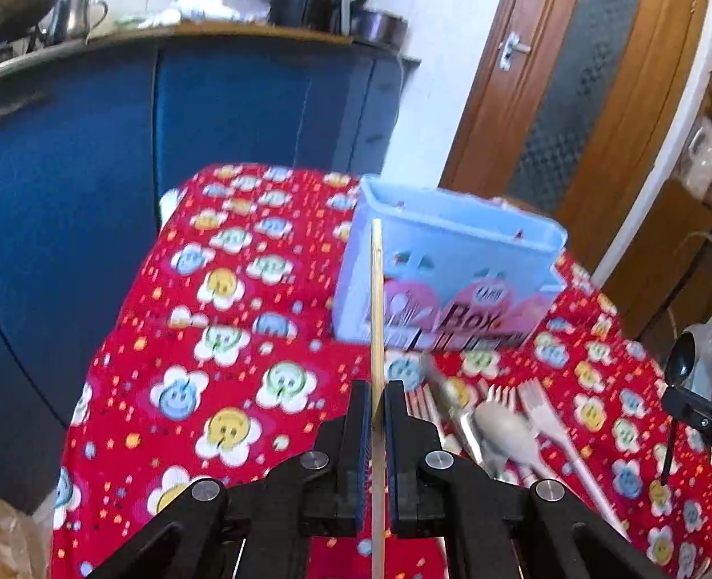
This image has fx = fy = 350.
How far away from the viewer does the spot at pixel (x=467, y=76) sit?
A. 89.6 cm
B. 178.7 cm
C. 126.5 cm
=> C. 126.5 cm
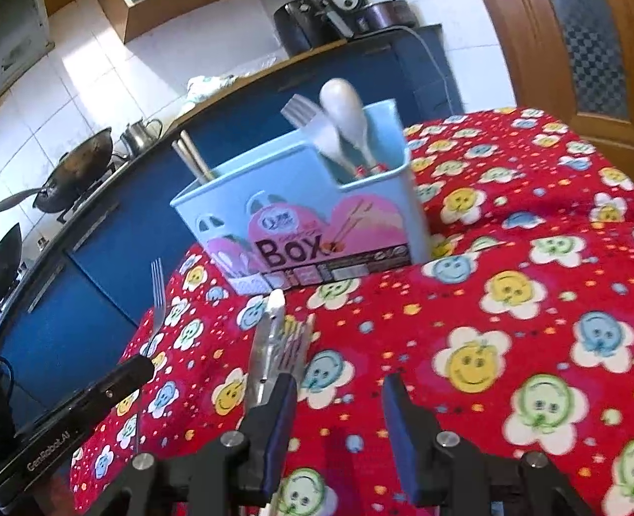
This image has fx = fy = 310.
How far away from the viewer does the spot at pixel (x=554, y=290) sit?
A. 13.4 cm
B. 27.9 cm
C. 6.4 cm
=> A. 13.4 cm
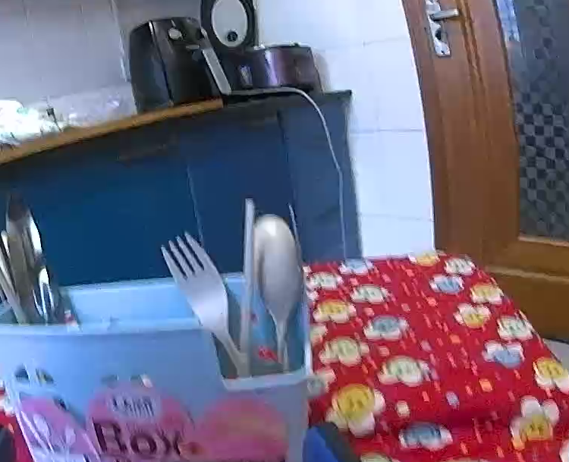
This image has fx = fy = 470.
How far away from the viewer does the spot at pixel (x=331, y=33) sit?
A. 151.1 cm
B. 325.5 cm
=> A. 151.1 cm
